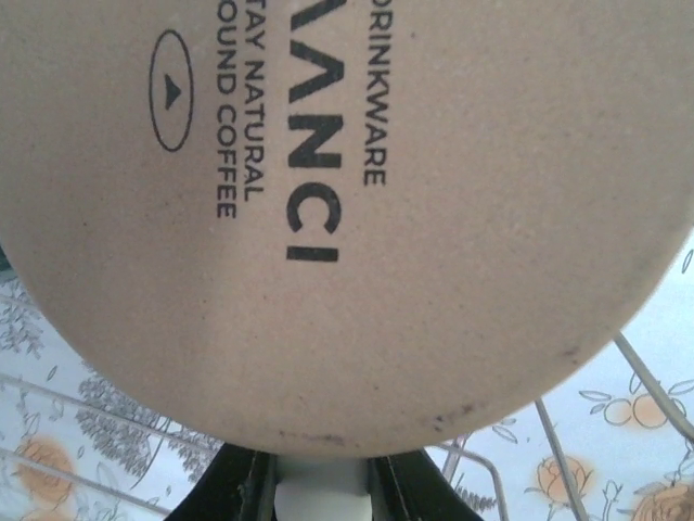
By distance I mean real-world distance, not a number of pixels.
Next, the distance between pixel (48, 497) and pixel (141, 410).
approximately 6.8 cm
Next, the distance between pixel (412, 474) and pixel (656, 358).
approximately 13.8 cm
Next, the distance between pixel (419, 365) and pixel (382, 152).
approximately 2.5 cm
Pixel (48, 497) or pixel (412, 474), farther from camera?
pixel (48, 497)
